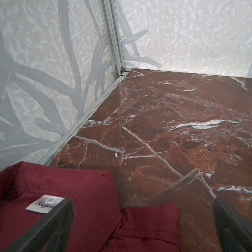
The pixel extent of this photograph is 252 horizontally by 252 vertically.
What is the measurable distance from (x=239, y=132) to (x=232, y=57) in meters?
0.23

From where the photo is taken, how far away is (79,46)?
1.182ft

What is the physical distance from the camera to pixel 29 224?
0.15m

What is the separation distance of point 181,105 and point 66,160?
236 mm

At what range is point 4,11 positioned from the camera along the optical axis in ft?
0.77

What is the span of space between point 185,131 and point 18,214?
0.791 ft

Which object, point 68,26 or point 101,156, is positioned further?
point 68,26

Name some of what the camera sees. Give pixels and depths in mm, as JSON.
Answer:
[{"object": "maroon collared shirt", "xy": [29, 207], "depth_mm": 165}]

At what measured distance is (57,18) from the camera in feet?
1.00

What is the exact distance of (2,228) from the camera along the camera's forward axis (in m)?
0.16

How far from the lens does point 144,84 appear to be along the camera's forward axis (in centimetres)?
36.8

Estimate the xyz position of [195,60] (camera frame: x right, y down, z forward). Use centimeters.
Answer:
(20.1, -17.5, 38.1)

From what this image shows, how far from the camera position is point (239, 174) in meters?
0.17

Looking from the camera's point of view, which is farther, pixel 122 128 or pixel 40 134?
pixel 40 134

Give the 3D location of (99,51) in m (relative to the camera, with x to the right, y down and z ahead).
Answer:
(-0.074, -0.199, 0.420)

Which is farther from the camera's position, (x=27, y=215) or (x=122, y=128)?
(x=122, y=128)

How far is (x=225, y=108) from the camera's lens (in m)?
0.26

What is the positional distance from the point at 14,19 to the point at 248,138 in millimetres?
412
